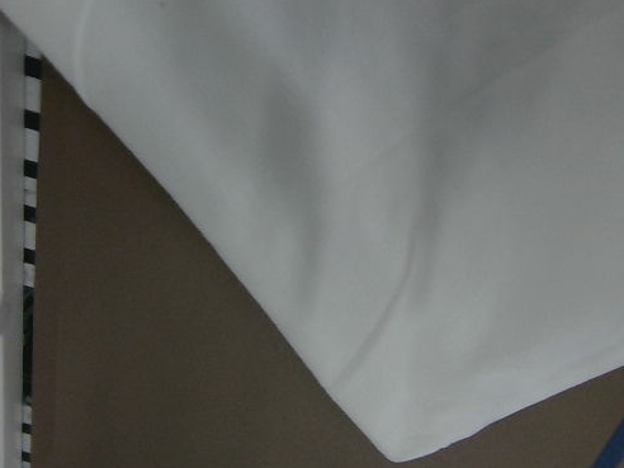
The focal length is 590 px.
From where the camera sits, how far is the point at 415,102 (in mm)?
182

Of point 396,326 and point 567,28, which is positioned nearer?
point 567,28

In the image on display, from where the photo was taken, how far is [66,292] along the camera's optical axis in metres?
0.26

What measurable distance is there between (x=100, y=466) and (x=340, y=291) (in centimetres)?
17.8

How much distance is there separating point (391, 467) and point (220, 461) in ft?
0.27

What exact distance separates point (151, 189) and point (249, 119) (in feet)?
0.21

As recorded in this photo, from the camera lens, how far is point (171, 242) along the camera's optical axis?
0.783 ft

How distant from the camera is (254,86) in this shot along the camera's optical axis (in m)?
0.18

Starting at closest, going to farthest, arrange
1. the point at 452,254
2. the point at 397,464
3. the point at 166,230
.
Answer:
the point at 452,254
the point at 166,230
the point at 397,464

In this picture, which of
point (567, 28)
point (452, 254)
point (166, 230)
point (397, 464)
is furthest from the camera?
point (397, 464)

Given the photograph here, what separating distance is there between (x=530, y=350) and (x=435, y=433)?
0.05 metres

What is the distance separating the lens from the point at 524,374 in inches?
8.59

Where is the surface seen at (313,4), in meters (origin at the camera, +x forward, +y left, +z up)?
(0.172, -0.001, 0.067)

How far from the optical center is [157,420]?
0.28 meters

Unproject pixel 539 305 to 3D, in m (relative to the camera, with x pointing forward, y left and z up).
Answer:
(0.203, -0.080, -0.025)

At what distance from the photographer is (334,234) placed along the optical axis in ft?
0.65

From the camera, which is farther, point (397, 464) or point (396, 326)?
point (397, 464)

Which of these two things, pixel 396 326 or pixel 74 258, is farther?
pixel 74 258

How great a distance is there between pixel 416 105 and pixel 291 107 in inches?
1.54

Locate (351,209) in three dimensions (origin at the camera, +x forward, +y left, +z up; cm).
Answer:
(19.5, -1.3, 0.8)

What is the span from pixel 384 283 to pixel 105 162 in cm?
11.5

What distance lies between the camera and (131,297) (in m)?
0.25

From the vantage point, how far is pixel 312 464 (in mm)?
279
